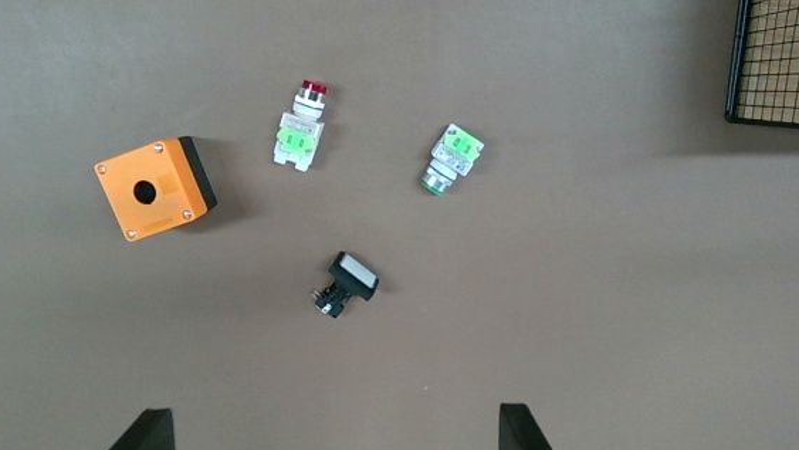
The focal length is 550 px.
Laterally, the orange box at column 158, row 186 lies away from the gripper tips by 18.6 cm left.
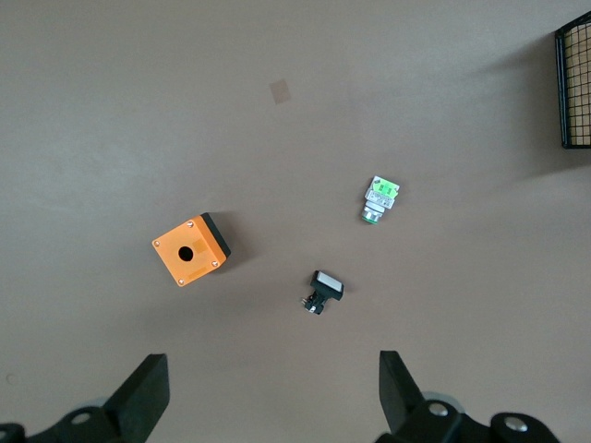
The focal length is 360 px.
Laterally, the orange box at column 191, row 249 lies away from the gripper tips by 14.0 cm left.
